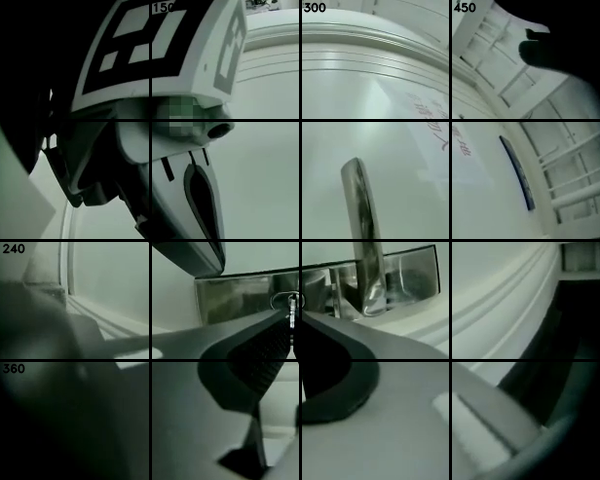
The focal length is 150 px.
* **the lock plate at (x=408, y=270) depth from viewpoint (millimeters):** 158
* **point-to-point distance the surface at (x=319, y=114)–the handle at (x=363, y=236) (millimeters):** 223
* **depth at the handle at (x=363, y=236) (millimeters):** 109
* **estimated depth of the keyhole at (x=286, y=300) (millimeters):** 155
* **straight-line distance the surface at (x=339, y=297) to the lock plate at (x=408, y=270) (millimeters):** 96
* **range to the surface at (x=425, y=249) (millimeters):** 160
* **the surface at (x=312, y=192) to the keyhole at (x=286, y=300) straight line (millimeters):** 135
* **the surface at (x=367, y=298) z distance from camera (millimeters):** 105
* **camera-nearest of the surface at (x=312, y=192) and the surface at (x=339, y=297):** surface at (x=339, y=297)
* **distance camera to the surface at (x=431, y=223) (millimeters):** 167
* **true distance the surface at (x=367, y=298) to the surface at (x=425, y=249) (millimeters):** 130
